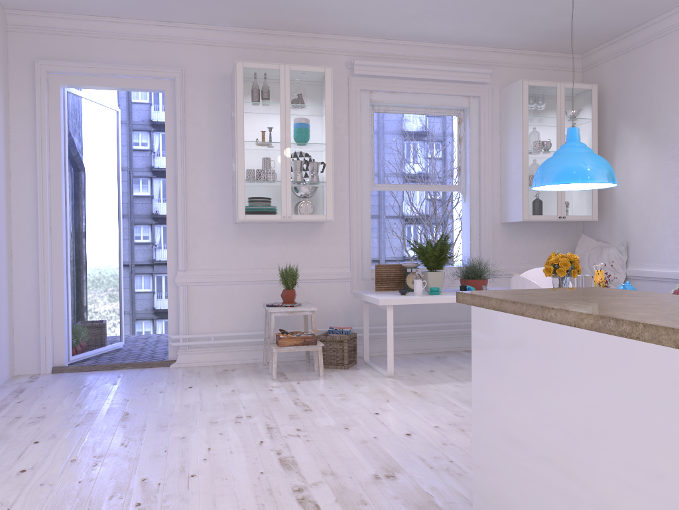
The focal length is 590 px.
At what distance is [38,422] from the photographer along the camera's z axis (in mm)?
3484

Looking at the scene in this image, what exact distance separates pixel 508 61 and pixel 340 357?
11.0ft

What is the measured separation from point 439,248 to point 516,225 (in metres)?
1.29

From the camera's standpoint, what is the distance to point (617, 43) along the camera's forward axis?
551 cm

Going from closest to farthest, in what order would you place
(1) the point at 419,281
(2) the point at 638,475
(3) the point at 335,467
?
(2) the point at 638,475 → (3) the point at 335,467 → (1) the point at 419,281

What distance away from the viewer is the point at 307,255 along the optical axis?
211 inches

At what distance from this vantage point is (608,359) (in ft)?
4.93

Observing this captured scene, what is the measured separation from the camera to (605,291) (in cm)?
226

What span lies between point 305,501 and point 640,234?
4.25 m

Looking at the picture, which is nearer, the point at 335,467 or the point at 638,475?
the point at 638,475

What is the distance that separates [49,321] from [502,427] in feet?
13.3

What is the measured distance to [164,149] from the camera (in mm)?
8248

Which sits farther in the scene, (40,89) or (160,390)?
(40,89)

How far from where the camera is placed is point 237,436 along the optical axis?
10.5ft

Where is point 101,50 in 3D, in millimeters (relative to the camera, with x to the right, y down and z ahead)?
(-1992, -1709, 4913)

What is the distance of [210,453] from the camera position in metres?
2.93

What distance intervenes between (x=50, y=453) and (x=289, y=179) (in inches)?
108

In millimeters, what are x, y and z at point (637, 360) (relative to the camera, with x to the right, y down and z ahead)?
(712, 251, 1405)

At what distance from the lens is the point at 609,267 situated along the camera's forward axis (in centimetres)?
554

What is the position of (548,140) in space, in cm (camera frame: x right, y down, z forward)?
(196, -107, 551)

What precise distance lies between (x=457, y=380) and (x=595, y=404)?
2967 millimetres

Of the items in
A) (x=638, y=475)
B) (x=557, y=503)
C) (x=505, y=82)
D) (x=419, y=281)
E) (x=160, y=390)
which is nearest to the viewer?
(x=638, y=475)

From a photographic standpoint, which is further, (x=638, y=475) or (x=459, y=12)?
(x=459, y=12)
